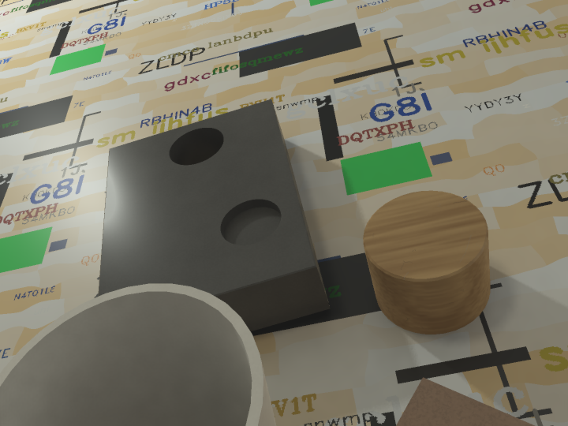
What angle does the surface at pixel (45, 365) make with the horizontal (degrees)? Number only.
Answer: 82
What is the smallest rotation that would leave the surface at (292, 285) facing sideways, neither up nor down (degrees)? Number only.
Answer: 0
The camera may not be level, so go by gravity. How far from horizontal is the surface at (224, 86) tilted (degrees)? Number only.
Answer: 0
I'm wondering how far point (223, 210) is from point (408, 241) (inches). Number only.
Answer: 4
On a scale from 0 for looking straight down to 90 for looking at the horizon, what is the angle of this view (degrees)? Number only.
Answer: 47
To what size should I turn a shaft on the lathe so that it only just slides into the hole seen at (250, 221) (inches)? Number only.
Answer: 1
